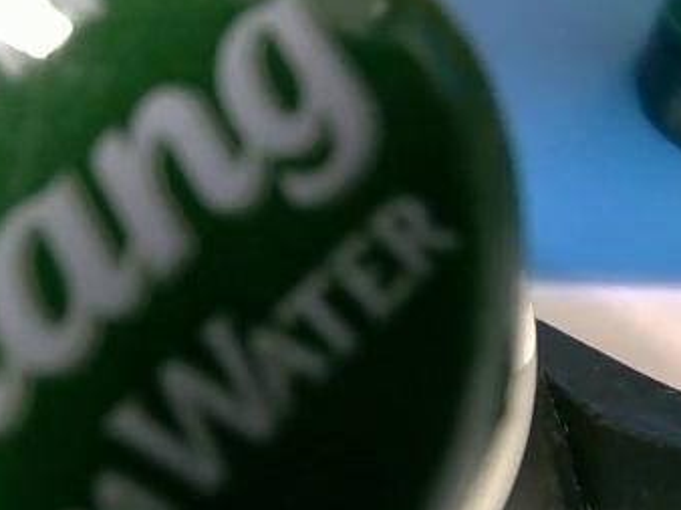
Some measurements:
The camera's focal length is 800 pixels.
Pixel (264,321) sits 0.07 meters from the camera.
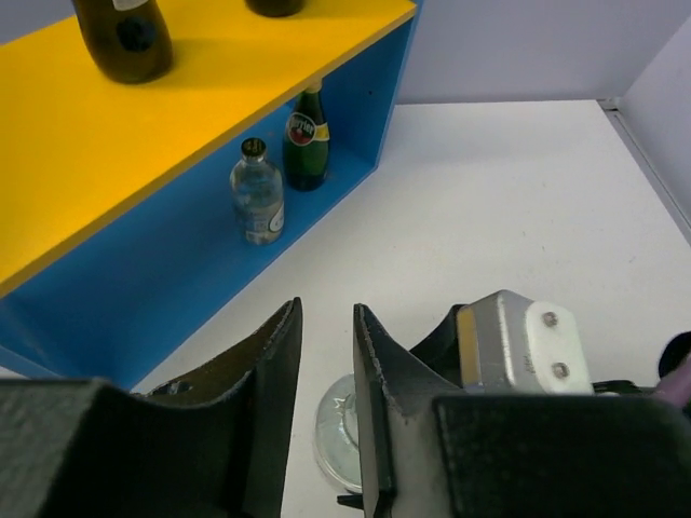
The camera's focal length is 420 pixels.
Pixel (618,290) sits 0.64 meters from the camera.
